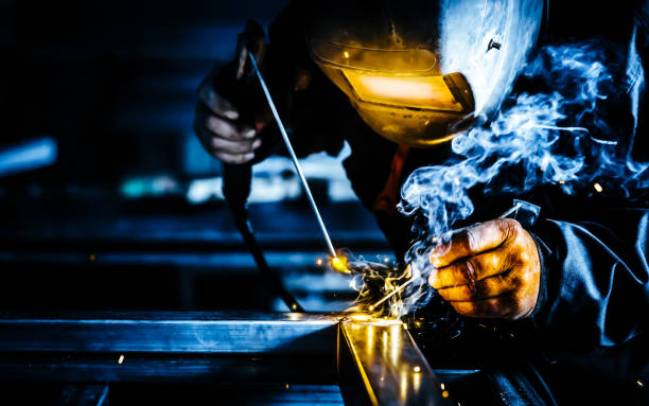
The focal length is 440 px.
Q1. Estimate the distance from the camera to the yellow face shield. (in centimeters)
A1. 47.1 cm

Q2. Of the two, the spot at x=589, y=155 and the spot at x=171, y=339, which is closest to the camera?
A2. The spot at x=171, y=339

Q3. What is the depth value of the welding rod, in centimeters?
A3. 56.6 cm

Q4. How much distance separates the camera from the spot at x=576, y=337, in centimeters?
A4. 45.6 cm

Q5. How far back from the lens is the spot at x=221, y=113, in centimeters?
A5. 63.9 cm

